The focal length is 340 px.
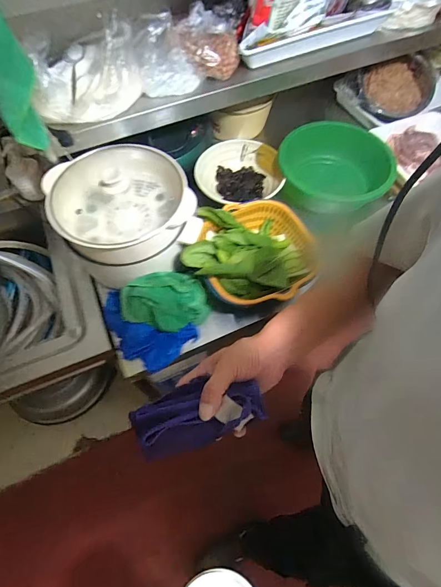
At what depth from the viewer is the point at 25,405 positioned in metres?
1.122

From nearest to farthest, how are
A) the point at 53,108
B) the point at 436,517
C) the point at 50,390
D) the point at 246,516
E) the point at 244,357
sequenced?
the point at 436,517 → the point at 244,357 → the point at 53,108 → the point at 50,390 → the point at 246,516

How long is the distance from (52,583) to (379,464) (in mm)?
1299

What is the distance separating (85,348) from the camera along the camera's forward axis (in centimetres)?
71.2

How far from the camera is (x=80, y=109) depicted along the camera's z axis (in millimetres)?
626

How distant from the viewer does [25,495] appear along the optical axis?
117.3 centimetres

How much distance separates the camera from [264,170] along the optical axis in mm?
861

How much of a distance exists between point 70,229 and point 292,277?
1.555ft

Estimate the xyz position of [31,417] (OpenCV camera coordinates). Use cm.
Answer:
(-64.4, 42.3, 114.8)

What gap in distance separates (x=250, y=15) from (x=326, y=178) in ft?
1.390

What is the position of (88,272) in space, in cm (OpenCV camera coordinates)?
(-29.1, -4.7, 74.4)

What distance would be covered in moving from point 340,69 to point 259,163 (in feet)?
0.901

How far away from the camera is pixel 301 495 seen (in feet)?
4.388

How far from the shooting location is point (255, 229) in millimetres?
790

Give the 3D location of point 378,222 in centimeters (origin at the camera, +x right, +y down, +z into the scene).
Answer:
(17.9, -8.0, 38.2)

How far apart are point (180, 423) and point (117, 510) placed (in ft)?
3.657

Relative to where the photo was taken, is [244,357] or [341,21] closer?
[244,357]

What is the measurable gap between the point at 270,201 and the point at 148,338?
1.297 feet

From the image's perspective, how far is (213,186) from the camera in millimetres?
866

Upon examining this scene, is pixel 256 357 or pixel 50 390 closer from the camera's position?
pixel 256 357

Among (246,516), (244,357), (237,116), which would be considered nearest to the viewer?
(244,357)

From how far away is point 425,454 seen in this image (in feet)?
1.009

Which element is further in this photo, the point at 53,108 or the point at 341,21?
the point at 341,21
